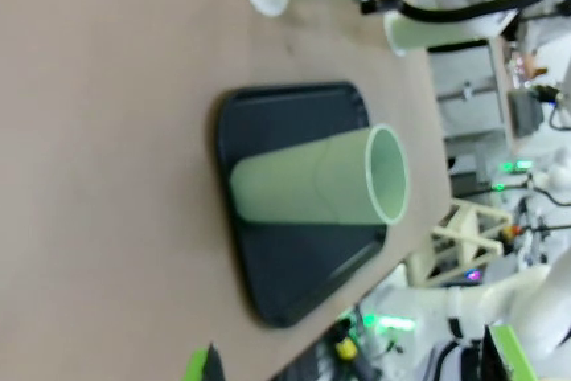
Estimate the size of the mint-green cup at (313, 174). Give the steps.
True size ≈ 17.1 cm
Edges: (231, 174), (407, 174)
Apparent size = 407 - 231 = 176 px
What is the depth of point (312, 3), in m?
0.66
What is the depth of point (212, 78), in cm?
47.2
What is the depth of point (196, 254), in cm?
43.0
